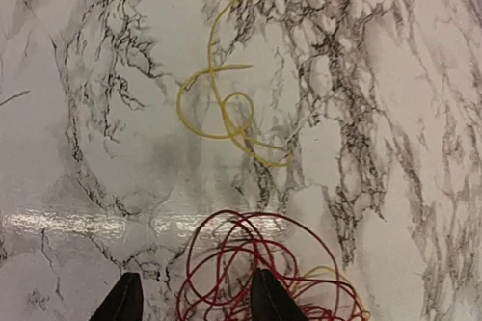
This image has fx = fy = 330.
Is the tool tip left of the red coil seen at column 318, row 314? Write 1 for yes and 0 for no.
1

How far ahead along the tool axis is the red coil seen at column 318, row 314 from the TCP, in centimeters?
About 6.8 cm

